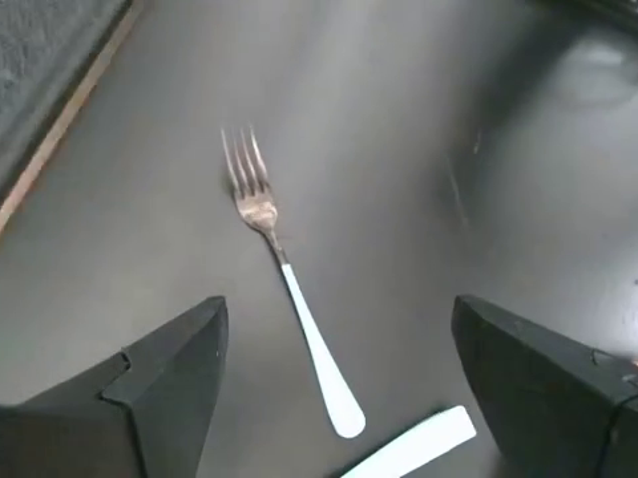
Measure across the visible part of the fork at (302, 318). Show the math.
Actual size ≈ 18.5 cm
Edges: (232, 138), (349, 437)
Size in the image = √((349 - 232)² + (437 - 138)²) = 321 px
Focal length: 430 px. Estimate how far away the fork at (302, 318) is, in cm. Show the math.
Distance from the camera = focal length · actual size / size in the image = 430 · 18.5 / 321 = 24.8 cm
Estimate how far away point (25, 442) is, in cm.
3.9
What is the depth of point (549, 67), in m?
0.325
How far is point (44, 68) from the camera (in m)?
0.240
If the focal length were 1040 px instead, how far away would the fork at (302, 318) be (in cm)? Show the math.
Distance from the camera = focal length · actual size / size in the image = 1040 · 18.5 / 321 = 59.9 cm
